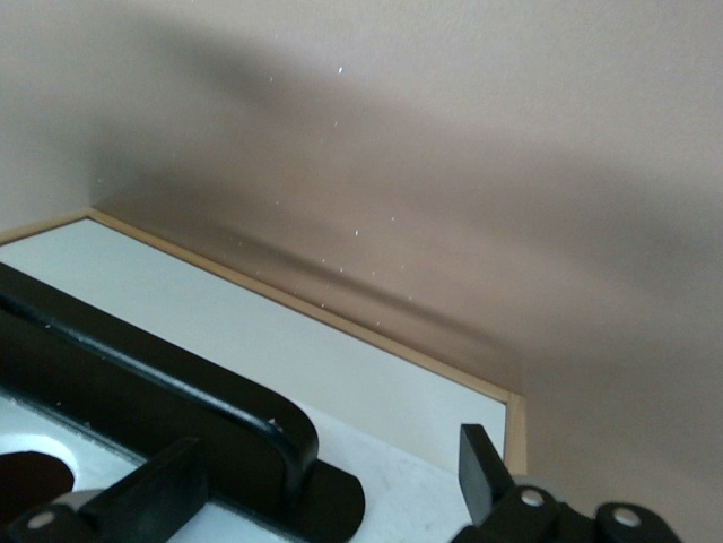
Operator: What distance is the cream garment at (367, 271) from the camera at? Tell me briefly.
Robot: The camera can't see the cream garment from here.
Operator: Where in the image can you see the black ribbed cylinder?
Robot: I can't tell, because I don't see any black ribbed cylinder.
